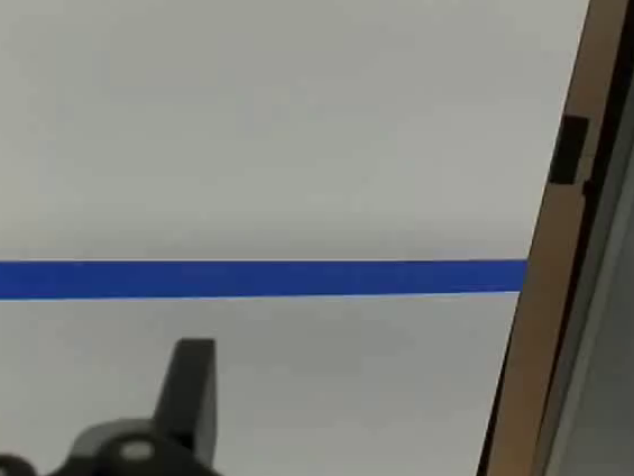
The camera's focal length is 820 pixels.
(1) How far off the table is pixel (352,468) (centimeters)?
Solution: 0.0
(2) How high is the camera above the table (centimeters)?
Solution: 44.9
